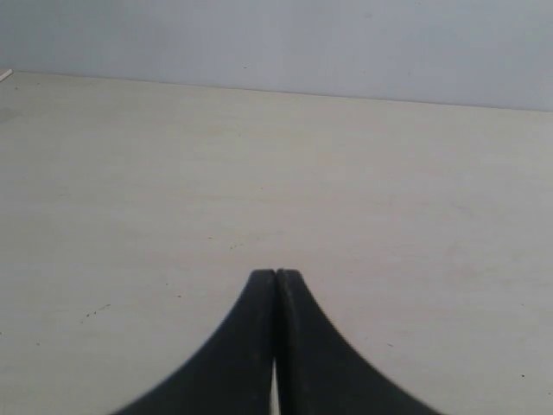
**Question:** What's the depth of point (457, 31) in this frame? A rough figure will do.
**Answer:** 60 cm

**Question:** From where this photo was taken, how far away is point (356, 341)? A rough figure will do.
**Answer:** 31 cm

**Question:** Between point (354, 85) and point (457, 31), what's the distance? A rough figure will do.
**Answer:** 16 cm

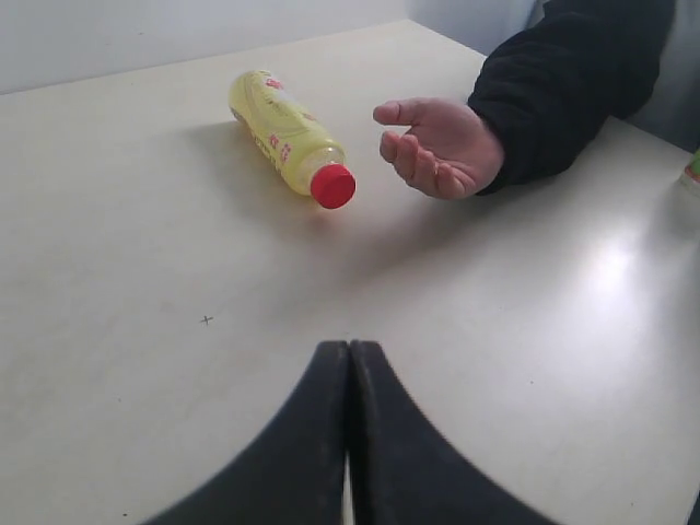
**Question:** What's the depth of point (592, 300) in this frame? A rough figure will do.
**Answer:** 49 cm

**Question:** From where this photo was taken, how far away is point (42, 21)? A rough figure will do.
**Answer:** 58 cm

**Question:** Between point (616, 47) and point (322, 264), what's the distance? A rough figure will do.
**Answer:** 49 cm

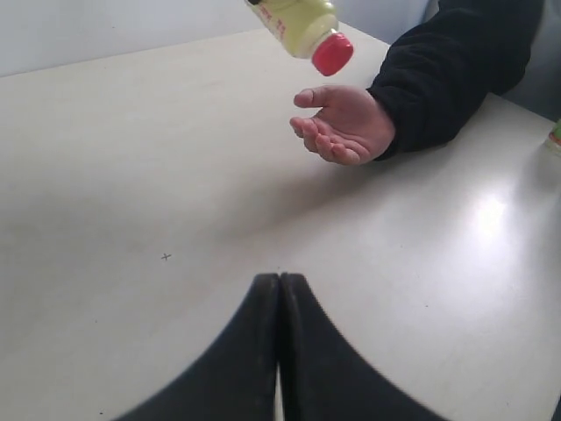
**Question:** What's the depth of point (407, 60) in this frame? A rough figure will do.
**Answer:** 61 cm

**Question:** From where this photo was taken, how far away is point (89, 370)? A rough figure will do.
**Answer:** 31 cm

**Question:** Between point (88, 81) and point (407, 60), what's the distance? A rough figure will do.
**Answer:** 45 cm

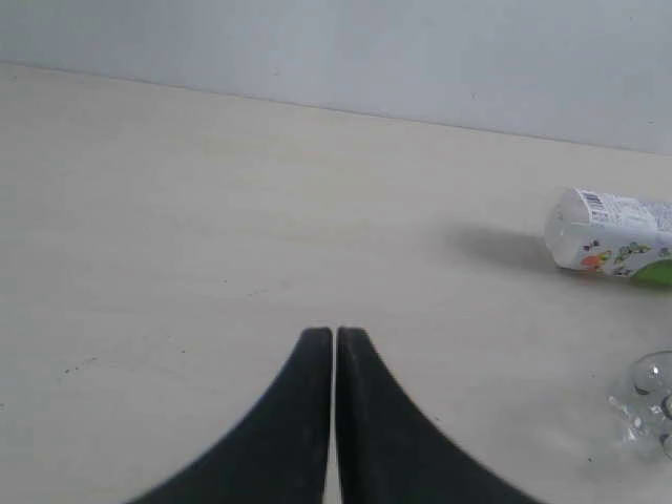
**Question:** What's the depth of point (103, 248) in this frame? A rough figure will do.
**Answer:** 40 cm

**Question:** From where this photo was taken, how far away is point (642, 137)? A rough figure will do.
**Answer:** 70 cm

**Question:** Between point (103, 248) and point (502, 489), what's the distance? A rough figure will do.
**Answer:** 39 cm

